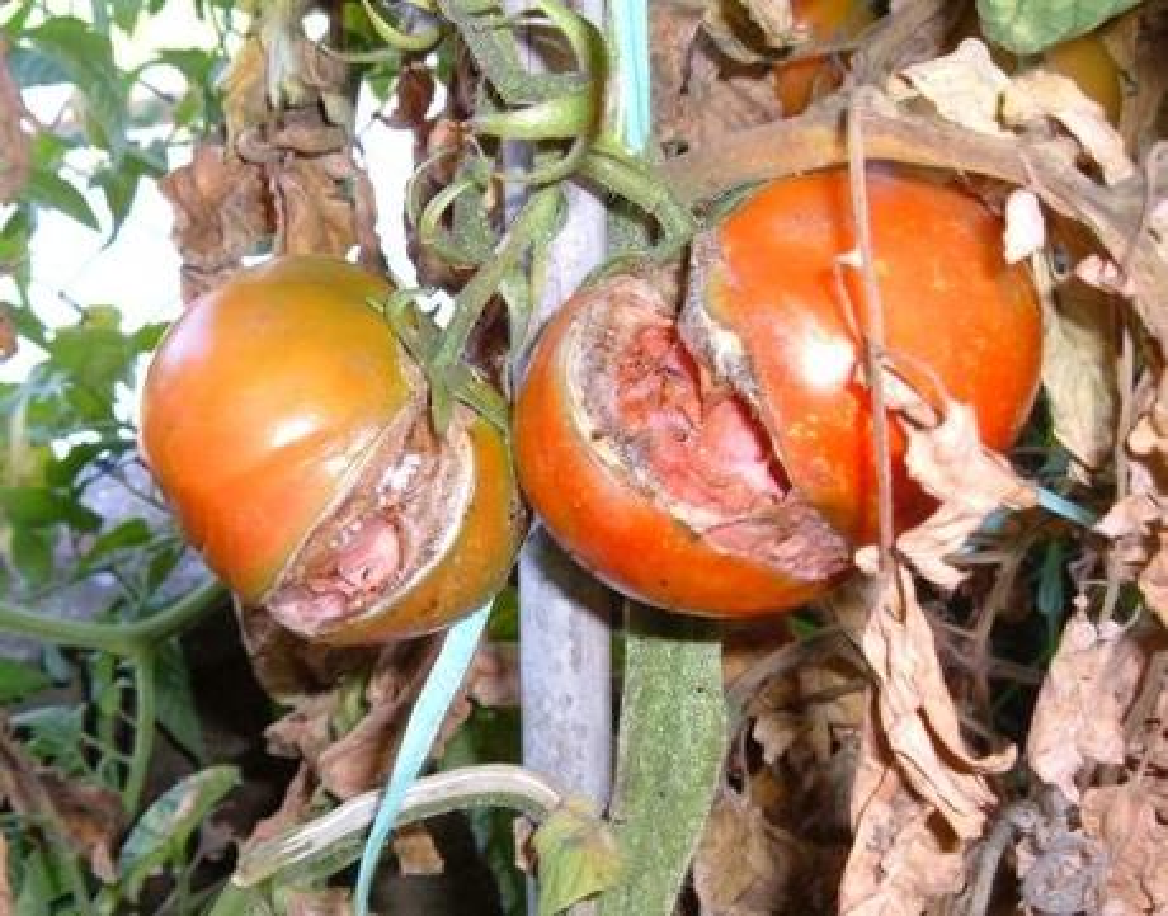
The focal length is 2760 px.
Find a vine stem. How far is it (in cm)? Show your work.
Position in the image: (872, 333)
Edge pixels: (862, 90), (887, 572)
Size in the image = sqrt((887 - 862)**2 + (572 - 90)**2) = 483 px
Real size ~ 7.2 cm
Distance = focal length * real size / size in the image = 2760 * 7.2 / 483 = 41.1 cm
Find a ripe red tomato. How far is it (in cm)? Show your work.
Position in the image: (765, 394)
Edge pixels: (552, 531), (999, 242)
Size in the image = sqrt((999 - 552)**2 + (531 - 242)**2) = 532 px
Real size ~ 8.4 cm
Distance = focal length * real size / size in the image = 2760 * 8.4 / 532 = 43.6 cm
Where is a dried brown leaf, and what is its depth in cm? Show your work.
Position in the image: (925, 714)
Edge pixels: (889, 577), (973, 838)
Size in the image = sqrt((973 - 889)**2 + (838 - 577)**2) = 274 px
Real size ~ 4.2 cm
Distance = focal length * real size / size in the image = 2760 * 4.2 / 274 = 42.3 cm
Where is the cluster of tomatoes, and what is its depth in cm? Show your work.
Position in the image: (592, 419)
Edge pixels: (173, 496), (1034, 336)
Size in the image = sqrt((1034 - 173)**2 + (496 - 336)**2) = 876 px
Real size ~ 14.1 cm
Distance = focal length * real size / size in the image = 2760 * 14.1 / 876 = 44.4 cm
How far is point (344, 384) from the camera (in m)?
0.460
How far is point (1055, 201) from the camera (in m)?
0.416
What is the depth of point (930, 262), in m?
0.426
